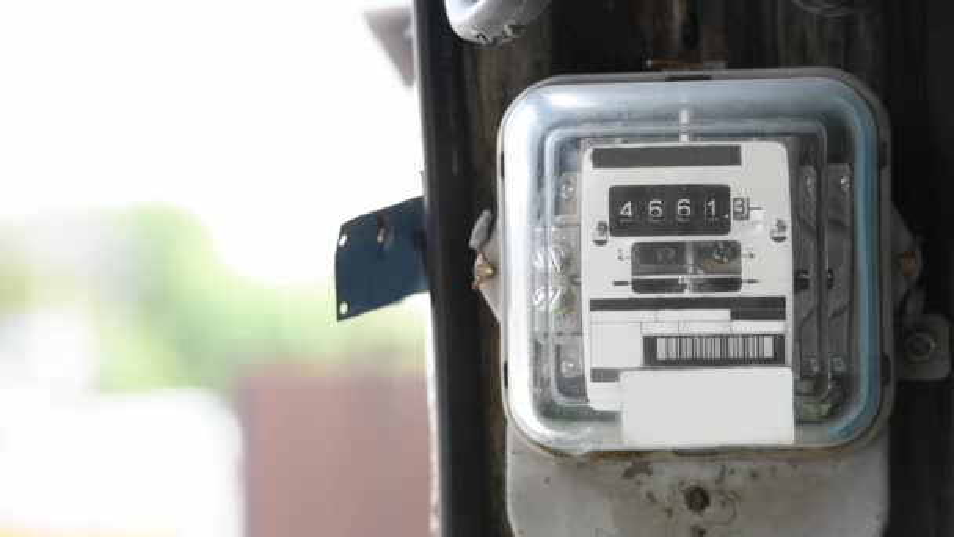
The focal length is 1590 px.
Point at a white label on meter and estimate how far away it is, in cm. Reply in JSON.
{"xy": [688, 280], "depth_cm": 51.2}
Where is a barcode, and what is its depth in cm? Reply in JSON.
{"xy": [714, 350], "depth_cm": 50.8}
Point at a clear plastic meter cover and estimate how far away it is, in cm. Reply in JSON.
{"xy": [694, 263], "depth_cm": 51.3}
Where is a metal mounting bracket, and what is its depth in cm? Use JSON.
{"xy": [380, 258], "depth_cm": 57.6}
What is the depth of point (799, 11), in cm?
55.1
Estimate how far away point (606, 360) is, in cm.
51.1
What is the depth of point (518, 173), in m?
0.536
